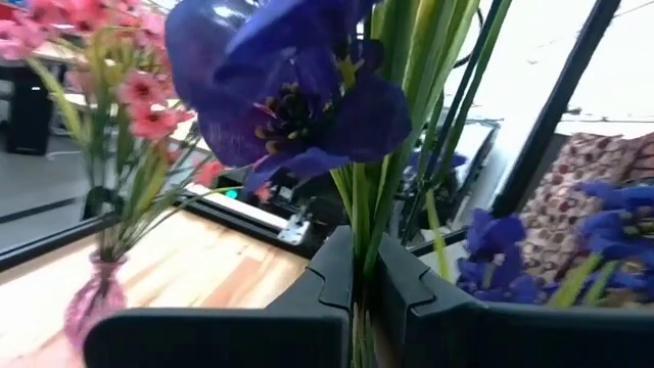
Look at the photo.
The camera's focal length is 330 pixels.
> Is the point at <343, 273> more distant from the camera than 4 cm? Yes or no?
yes
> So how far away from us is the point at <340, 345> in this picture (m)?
0.036
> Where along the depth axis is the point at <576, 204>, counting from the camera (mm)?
2708
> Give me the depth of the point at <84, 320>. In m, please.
0.359
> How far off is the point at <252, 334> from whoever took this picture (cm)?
3.4
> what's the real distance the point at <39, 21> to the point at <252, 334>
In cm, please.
34.9
